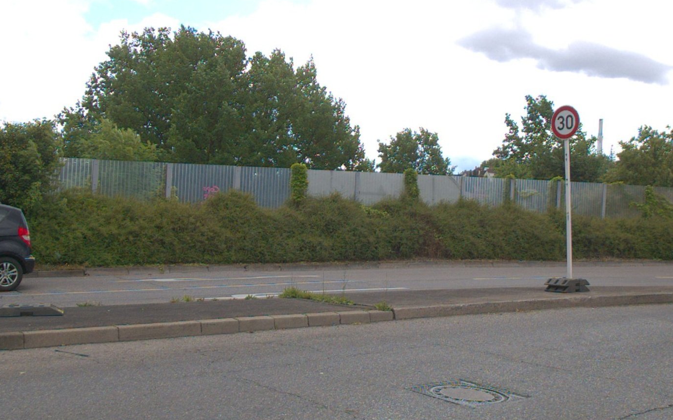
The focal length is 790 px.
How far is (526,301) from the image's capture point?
12.4 m

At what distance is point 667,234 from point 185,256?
17295mm

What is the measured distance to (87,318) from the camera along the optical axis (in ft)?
31.0

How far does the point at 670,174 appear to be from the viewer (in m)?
29.6

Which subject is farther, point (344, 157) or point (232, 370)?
point (344, 157)

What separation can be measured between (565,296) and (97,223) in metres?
11.1

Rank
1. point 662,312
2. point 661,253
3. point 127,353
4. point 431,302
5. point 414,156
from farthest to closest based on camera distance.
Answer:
1. point 414,156
2. point 661,253
3. point 662,312
4. point 431,302
5. point 127,353

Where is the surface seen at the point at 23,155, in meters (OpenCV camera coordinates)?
(-7.18, -1.19, 17.92)

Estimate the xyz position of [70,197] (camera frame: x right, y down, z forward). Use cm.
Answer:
(-650, -30, 1917)

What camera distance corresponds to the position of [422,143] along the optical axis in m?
73.3

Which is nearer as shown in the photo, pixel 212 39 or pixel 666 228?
pixel 666 228

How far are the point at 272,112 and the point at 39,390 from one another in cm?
4084

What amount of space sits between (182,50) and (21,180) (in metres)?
30.3

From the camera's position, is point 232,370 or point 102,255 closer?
point 232,370

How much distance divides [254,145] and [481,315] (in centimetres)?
3127

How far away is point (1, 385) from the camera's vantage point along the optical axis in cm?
651

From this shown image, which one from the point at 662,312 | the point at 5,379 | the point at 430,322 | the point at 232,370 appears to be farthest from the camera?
the point at 662,312

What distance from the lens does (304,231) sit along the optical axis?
22.0 metres

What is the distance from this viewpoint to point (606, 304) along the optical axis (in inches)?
526

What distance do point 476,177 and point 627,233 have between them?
18.7ft

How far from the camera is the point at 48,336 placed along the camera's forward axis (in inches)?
317

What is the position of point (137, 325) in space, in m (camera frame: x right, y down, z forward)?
(-2.24, 1.24, 8.83)

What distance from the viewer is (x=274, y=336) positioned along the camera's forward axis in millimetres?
9243
